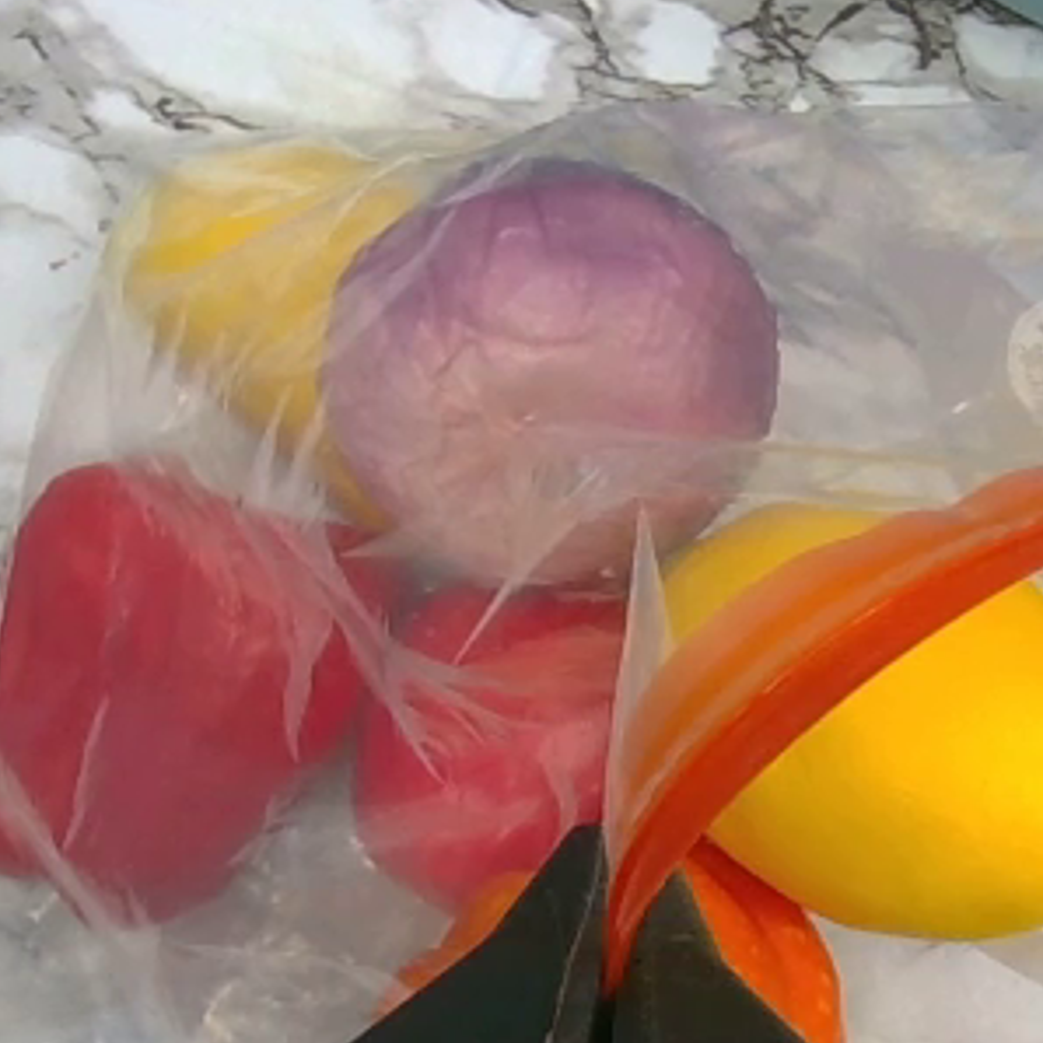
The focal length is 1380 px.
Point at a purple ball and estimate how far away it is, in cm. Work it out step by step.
Location: (551, 362)
Edges: (470, 190), (629, 548)
Size in pixels = √((629 − 470)² + (548 − 190)²) = 392 px
Physical size ≈ 6.8 cm
Distance = focal length × physical size ÷ size in pixels = 1380 × 6.8 ÷ 392 = 23.9 cm
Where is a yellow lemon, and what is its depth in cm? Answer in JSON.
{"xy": [964, 799], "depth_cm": 21.0}
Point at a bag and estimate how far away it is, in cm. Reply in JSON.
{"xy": [614, 467], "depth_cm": 23.9}
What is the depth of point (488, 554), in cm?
24.3
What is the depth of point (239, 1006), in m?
0.292
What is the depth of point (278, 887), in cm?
27.1
